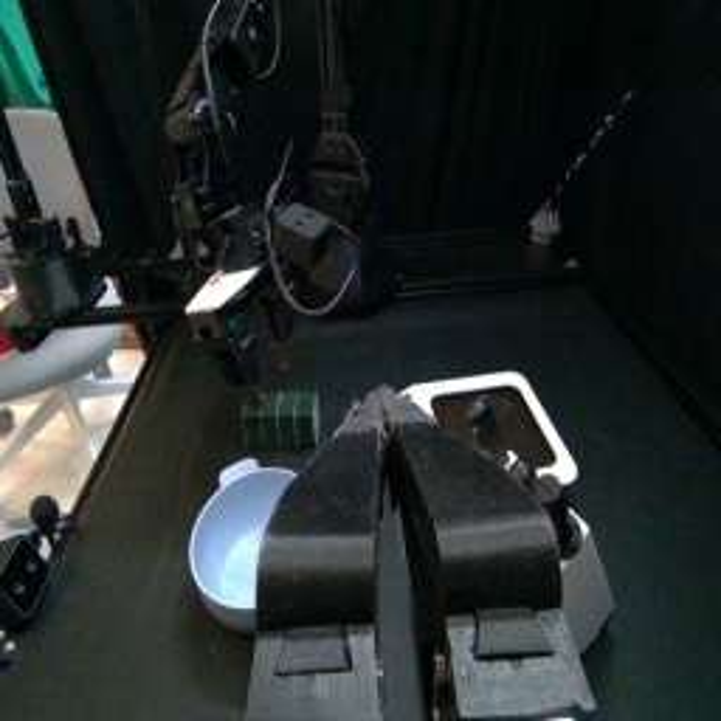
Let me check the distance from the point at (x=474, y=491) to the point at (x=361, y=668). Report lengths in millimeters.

I'd say 32 millimeters.

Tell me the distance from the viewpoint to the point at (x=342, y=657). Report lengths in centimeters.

6.9 centimeters or so.

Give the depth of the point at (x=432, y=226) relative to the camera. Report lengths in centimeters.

It's roughly 100.4 centimeters from the lens.

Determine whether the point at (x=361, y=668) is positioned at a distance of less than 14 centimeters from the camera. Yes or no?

yes

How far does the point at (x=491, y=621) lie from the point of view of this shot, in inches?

Estimated at 2.8 inches.

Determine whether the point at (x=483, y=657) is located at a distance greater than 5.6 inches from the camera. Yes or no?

no

